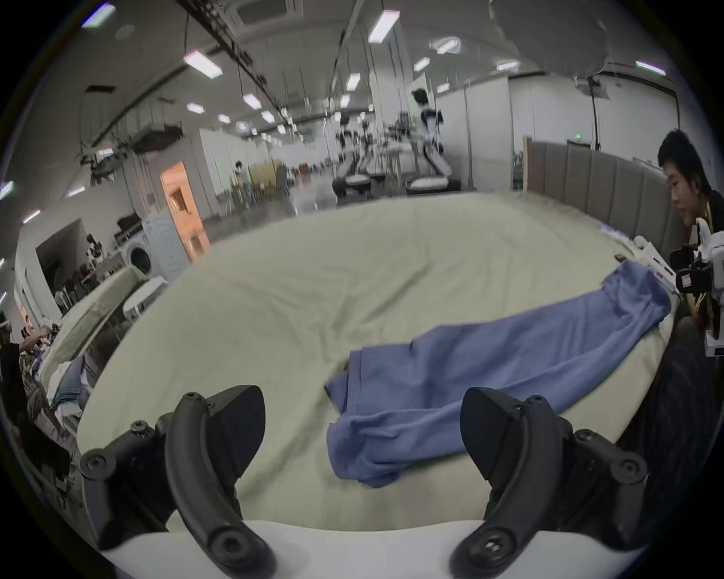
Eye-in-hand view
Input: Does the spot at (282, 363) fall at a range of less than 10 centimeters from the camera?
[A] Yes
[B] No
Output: [B]
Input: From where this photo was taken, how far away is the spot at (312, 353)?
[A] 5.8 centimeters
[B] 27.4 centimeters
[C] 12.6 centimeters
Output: [B]
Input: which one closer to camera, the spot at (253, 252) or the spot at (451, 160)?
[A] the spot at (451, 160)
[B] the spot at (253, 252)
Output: [B]
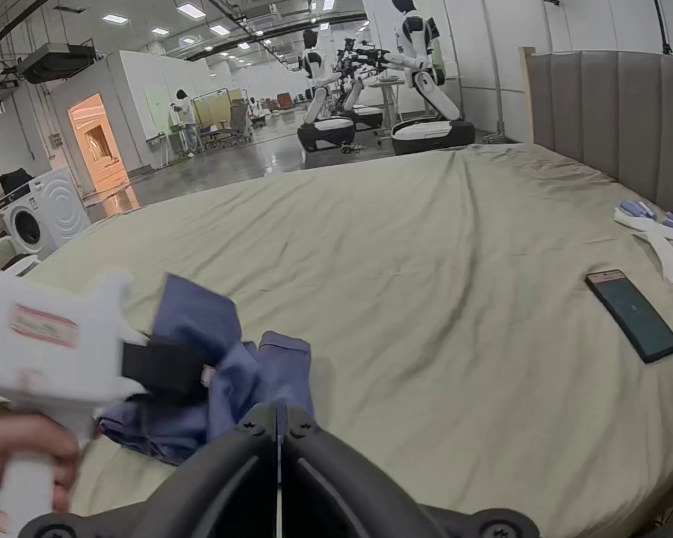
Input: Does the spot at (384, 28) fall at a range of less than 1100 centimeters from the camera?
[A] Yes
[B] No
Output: [A]
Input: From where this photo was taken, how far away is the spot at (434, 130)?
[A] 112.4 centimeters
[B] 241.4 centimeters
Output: [B]
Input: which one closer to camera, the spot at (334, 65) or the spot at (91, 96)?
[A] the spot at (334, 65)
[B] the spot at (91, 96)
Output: [A]
